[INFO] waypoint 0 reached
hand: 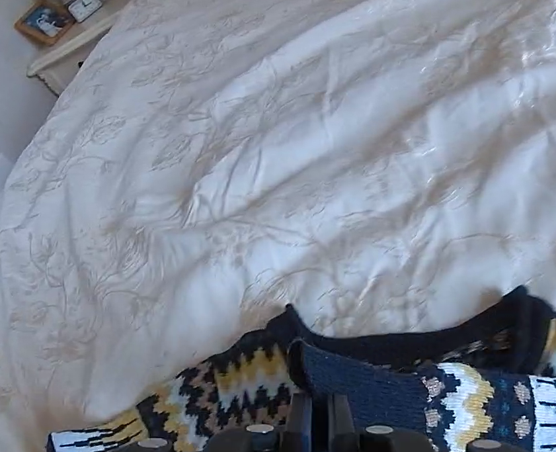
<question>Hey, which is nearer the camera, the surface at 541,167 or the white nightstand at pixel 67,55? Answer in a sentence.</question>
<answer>Looking at the surface at 541,167 and the white nightstand at pixel 67,55, what sits nearer the lens is the surface at 541,167.</answer>
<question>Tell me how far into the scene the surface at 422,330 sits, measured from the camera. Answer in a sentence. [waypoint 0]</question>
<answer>The range from the camera to the surface at 422,330 is 0.319 m.</answer>
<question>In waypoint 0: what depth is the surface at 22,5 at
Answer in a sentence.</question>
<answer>The z-distance from the camera to the surface at 22,5 is 1.575 m.</answer>
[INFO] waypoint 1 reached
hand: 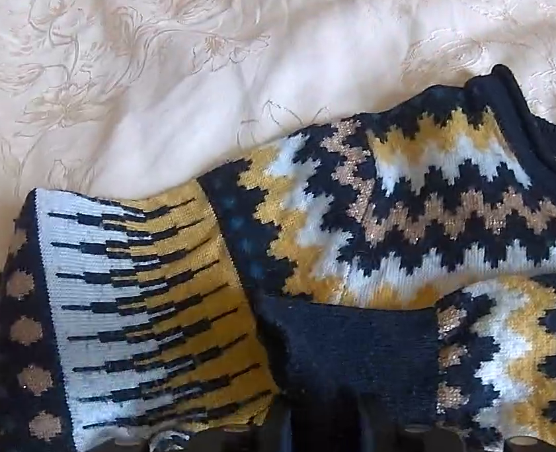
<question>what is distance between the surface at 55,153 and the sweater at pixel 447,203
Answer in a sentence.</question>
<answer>Measured in 3D, the distance from the surface at 55,153 to the sweater at pixel 447,203 is 0.215 m.</answer>
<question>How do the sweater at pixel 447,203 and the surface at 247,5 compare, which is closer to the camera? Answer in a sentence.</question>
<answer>Weighing the sweater at pixel 447,203 against the surface at 247,5 for camera distance, the nearer is the sweater at pixel 447,203.</answer>
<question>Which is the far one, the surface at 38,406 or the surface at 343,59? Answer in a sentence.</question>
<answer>Seen from the camera, of the surface at 38,406 and the surface at 343,59 the further one is the surface at 343,59.</answer>
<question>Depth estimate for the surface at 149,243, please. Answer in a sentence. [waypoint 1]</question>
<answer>The distance between the camera and the surface at 149,243 comes out to 0.212 m.</answer>
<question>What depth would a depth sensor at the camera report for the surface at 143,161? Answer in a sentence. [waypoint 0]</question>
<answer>Looking through the camera, the surface at 143,161 is about 0.601 m away.</answer>
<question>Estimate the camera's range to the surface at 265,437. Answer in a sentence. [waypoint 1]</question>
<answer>The distance from the camera to the surface at 265,437 is 0.095 m.</answer>
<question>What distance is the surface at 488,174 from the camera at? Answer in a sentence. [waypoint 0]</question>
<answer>Looking through the camera, the surface at 488,174 is about 0.355 m away.</answer>
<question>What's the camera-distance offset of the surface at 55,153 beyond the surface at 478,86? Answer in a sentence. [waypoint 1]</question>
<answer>The depth of the surface at 55,153 exceeds that of the surface at 478,86 by 0.059 m.</answer>
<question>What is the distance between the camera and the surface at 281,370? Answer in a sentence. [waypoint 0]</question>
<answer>The estimated depth of the surface at 281,370 from the camera is 0.336 m.</answer>
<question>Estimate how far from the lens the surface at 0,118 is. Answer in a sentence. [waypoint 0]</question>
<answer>The distance from the camera to the surface at 0,118 is 1.489 m.</answer>
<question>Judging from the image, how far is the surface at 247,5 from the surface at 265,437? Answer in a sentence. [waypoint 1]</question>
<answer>The actual distance between the surface at 247,5 and the surface at 265,437 is close to 0.281 m.</answer>
